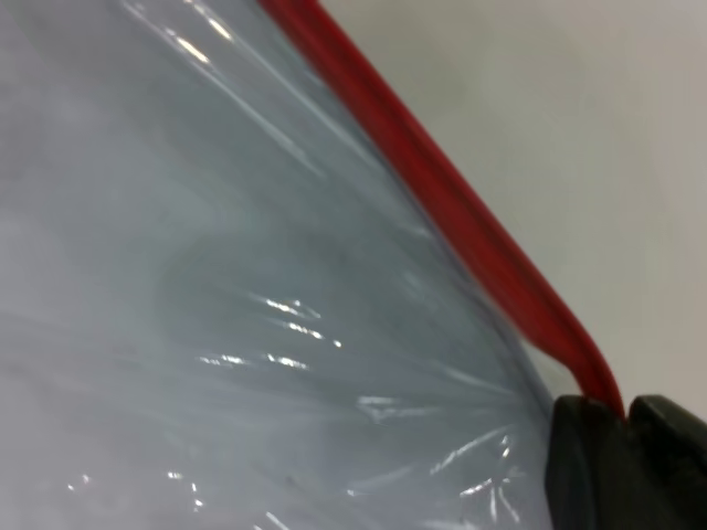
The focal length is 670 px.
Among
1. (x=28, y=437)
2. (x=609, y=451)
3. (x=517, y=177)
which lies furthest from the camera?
(x=517, y=177)

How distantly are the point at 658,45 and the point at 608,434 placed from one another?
0.191 metres

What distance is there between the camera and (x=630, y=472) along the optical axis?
100mm

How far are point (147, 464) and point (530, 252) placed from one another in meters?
0.141

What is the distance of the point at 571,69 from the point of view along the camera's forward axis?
0.789ft

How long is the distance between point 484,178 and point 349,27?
0.067 meters

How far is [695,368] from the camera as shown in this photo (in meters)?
0.249

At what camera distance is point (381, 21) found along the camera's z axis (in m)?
0.222

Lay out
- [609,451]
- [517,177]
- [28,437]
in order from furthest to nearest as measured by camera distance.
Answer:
[517,177] > [28,437] > [609,451]

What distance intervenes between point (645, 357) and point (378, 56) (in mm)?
142

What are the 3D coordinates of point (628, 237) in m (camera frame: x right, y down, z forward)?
(0.101, -0.012, 0.244)

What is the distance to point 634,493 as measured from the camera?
9.5 centimetres

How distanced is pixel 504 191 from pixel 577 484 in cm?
12.8

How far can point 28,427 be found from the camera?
190 mm

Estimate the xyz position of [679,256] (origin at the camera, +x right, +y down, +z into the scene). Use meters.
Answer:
(0.122, -0.005, 0.249)

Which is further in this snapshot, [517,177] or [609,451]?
[517,177]

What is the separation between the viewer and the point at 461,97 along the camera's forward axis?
229mm

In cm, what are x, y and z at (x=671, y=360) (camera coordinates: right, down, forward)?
(11.7, 3.3, 24.6)

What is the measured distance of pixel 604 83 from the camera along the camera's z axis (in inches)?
9.59

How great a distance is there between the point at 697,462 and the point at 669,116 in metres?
0.183

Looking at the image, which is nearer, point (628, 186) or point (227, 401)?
point (227, 401)

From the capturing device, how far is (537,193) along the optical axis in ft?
0.770

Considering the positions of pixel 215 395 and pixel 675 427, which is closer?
pixel 675 427
